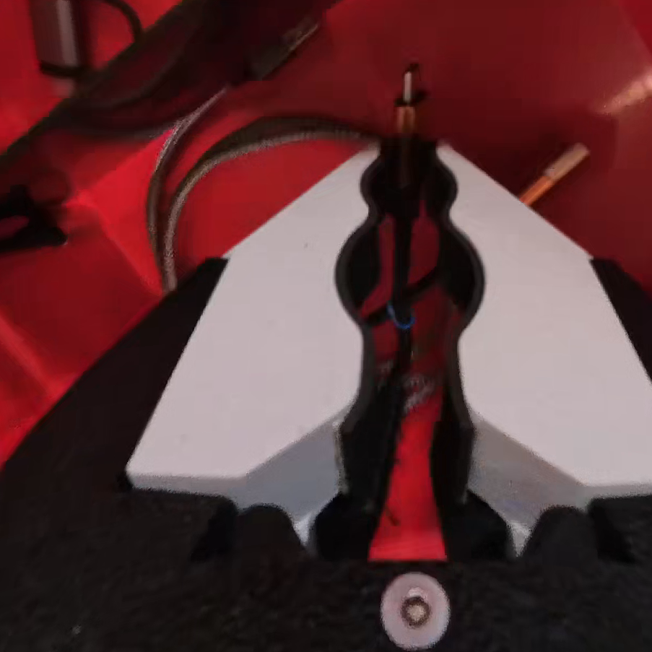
Input: whether the point at column 427, row 306 is farther from the viewer than the point at column 414, row 57
Output: yep
Input: Give me the range from the camera to the point at column 19, row 55. Answer in a sentence.
Output: I'd estimate 0.194 metres.
Input: How far away does the point at column 38, row 213 sit from the point where this was shot? Answer in a sentence.
Output: Its depth is about 0.186 metres.
Input: What distance is the point at column 525, row 418 from the camera at? Tell me briefly.
Output: Approximately 0.071 metres.
Input: Looking at this photo, what's the depth of the point at column 429, row 144? Tell me briefly.
Output: Looks like 0.127 metres.
Input: Tell me the distance between the camera and the point at column 569, row 214. Tell me briefly.
Output: 0.159 metres.
